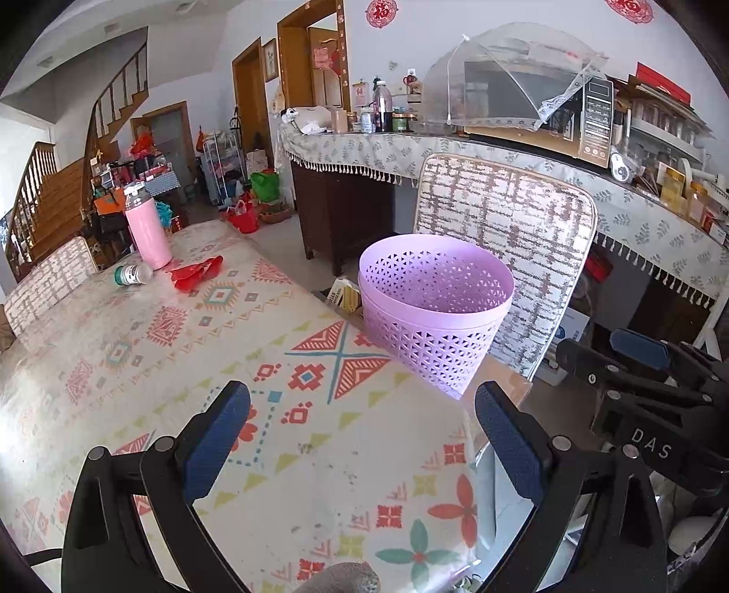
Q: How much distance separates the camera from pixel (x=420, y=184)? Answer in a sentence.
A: Along the camera's viewing axis, pixel (x=420, y=184) is 63.3 centimeters out.
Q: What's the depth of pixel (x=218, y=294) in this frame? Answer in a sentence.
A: Pixel (x=218, y=294) lies at roughly 37.7 centimeters from the camera.
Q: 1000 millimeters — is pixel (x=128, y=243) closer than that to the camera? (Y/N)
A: N.
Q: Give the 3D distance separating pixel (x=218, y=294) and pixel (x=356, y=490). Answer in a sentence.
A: Taking depth into account, pixel (x=218, y=294) and pixel (x=356, y=490) are 33.0 centimeters apart.
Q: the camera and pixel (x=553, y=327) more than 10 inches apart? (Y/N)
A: Y.
